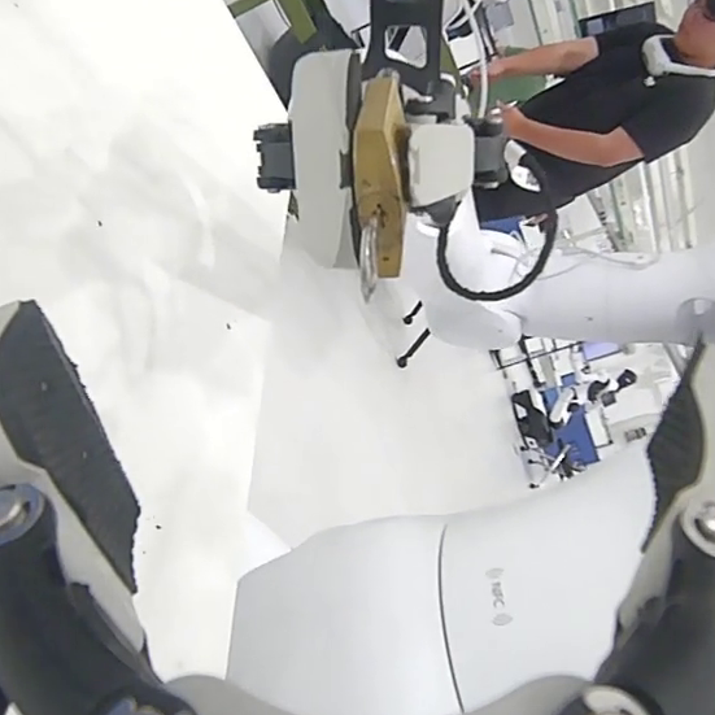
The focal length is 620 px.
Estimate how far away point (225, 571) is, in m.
0.35
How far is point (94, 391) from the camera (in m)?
0.30
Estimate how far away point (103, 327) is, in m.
0.32
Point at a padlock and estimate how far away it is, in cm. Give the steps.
Location: (380, 151)
Edge pixels: (378, 77), (381, 278)
Size in the image = √((381 - 378)² + (278 - 77)²) = 201 px
Real size ≈ 5.4 cm
Depth = focal length × real size / size in the image = 620 × 5.4 / 201 = 16.7 cm
